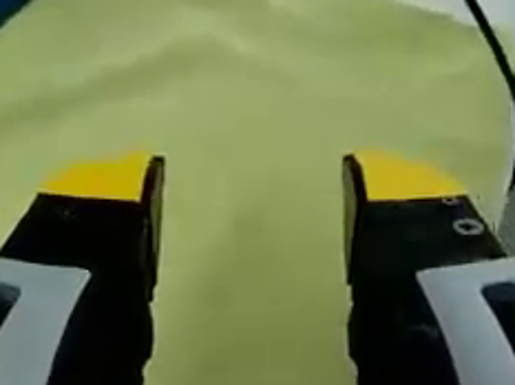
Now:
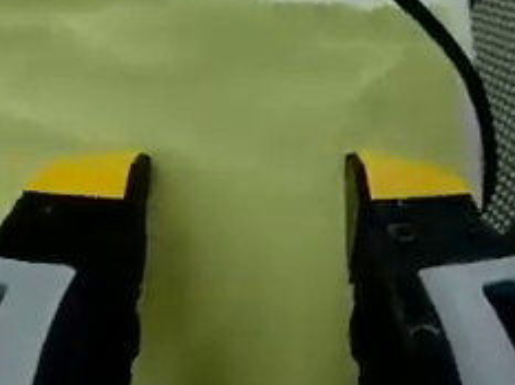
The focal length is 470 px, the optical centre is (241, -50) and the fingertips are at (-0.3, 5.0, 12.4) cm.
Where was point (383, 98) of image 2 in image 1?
[455, 101]
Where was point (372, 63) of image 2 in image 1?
[454, 62]
